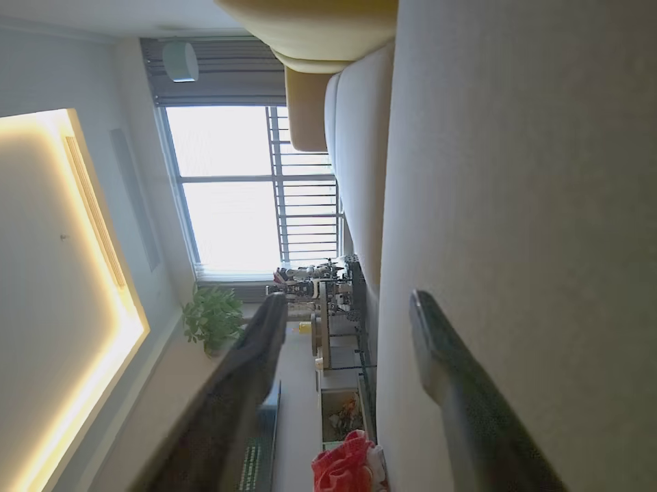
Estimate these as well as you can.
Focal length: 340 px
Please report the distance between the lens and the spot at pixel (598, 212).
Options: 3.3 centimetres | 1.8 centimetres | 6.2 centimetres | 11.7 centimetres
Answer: 11.7 centimetres
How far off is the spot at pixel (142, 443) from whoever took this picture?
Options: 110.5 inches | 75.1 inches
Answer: 110.5 inches
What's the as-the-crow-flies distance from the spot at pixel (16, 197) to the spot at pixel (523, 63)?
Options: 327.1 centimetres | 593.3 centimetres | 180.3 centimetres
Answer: 327.1 centimetres
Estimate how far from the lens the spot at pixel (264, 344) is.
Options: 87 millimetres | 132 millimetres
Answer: 87 millimetres
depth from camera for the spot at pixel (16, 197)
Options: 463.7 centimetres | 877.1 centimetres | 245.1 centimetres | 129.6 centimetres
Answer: 245.1 centimetres
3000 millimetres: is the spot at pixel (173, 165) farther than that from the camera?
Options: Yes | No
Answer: Yes
